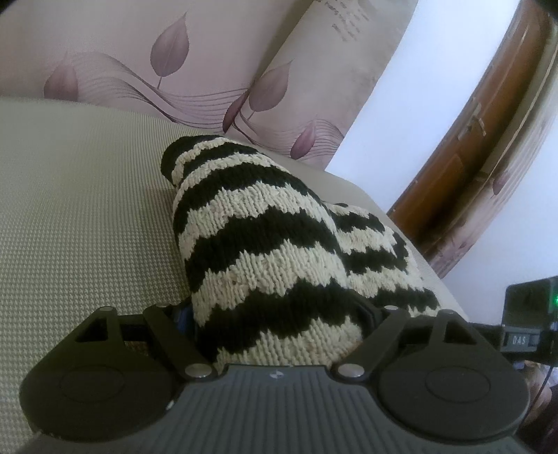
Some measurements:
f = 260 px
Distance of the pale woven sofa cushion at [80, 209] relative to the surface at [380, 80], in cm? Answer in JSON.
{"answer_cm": 54.3}
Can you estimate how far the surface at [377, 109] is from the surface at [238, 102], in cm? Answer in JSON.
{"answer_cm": 31.6}
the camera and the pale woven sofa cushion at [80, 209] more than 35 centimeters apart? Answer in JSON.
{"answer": false}
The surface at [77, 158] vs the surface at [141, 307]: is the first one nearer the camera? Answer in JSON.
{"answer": false}
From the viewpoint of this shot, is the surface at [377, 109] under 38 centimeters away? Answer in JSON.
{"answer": false}
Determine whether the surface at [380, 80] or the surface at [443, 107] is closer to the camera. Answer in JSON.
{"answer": "surface at [380, 80]"}
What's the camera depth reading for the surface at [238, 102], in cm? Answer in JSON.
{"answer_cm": 37.3}
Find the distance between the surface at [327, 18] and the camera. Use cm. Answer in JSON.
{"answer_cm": 26.0}
